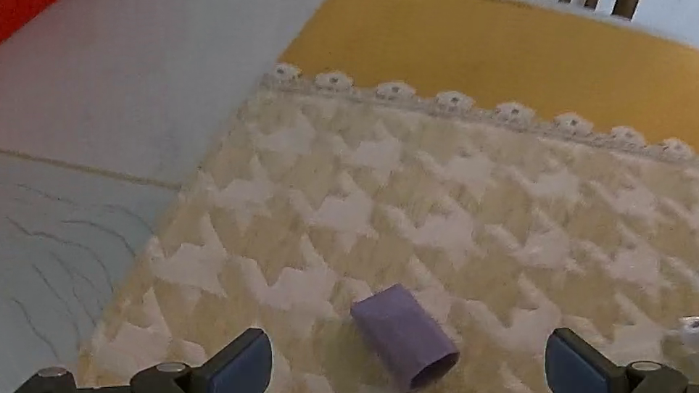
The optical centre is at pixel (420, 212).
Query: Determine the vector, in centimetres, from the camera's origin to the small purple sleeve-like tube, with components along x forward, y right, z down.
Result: (17.5, -0.2, 4.3)
